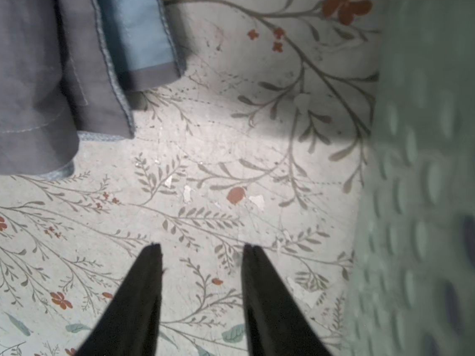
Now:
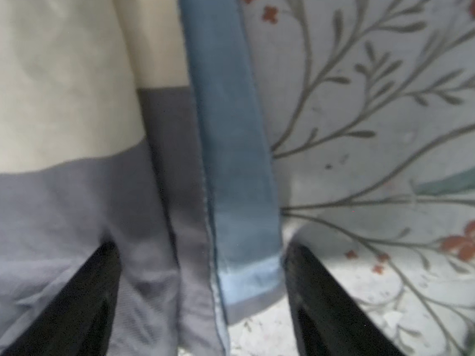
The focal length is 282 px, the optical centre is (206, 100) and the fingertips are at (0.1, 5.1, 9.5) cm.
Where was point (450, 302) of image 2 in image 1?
[345, 76]
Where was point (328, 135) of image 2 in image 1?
out of view
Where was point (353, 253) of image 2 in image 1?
[254, 32]
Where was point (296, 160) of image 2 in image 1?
out of view
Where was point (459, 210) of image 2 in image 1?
out of view
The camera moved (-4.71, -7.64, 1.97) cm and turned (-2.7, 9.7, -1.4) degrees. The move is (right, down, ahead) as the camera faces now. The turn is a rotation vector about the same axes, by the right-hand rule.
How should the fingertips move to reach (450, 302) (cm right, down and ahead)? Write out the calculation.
In image 1: (345, 76)
Lens distortion: small
Without the rotation = (345, 76) rotated by (2.7, -9.7, 1.4) degrees = (291, 67)
Parallax in y = 67 - 302 = -235 px
Pixels from centre = 67 - 100 = -33 px
Depth = (focal length · move down - pixels from centre · move ahead) / parallax = (282 · (-7.64) - (-33) · 1.97) / (-235) = (-2154.48 - (-65.01)) / (-235) = -2089.47 / (-235) = 8.9 cm
Right of the camera ≈ 7.7 cm
Down from the camera ≈ 5.9 cm
Offset = (right, down, depth) - fingertips = (7.7, 5.9, 8.9) - (0.1, 5.1, 9.5) = (7.6, 0.8, -0.6) cm
Between the fingers? no
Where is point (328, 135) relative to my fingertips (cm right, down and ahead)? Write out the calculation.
In image 1: out of view, so can't triangulate
Depth ≈ 7.7 cm
Right of the camera = (x - centre x) · depth / focal length = (328 - 206) · 7.7 / 282 = 3.3 cm
Down from the camera = (y - centre y) · depth / focal length = (135 - 100) · 7.7 / 282 = 1.0 cm
Offset = (right, down, depth) - fingertips = (3.3, 1.0, 7.7) - (0.1, 5.1, 9.5) = (3.2, -4.1, -1.8) cm
Between the fingers? no
